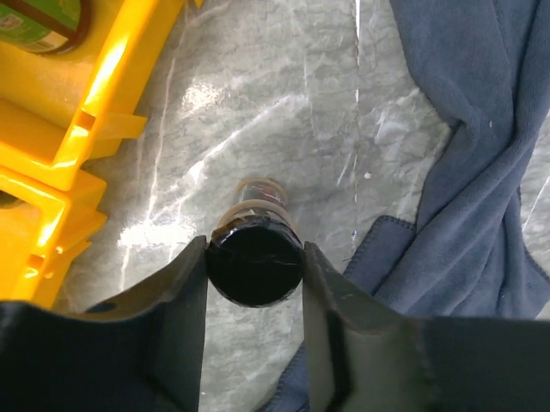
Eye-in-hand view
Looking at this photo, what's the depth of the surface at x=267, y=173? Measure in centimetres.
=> 23.6 cm
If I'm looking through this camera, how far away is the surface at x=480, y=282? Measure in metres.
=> 0.259 m
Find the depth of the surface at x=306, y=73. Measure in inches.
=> 8.8 in
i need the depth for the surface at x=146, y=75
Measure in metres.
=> 0.201 m
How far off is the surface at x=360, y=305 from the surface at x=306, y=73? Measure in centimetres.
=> 18.3 cm
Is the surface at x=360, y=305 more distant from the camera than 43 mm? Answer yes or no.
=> yes
